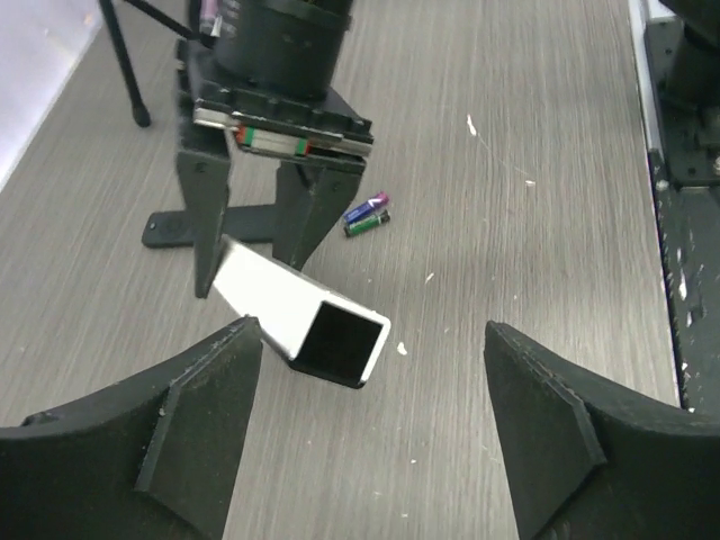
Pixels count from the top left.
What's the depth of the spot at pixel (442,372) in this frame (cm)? About 36.0 centimetres.
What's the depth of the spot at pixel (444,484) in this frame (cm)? About 32.4 centimetres.
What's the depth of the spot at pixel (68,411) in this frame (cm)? About 8.2 centimetres.
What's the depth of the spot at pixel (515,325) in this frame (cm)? About 36.3 centimetres.
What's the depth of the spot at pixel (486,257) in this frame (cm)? About 39.7 centimetres.
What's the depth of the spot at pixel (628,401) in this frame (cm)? About 8.1 centimetres.
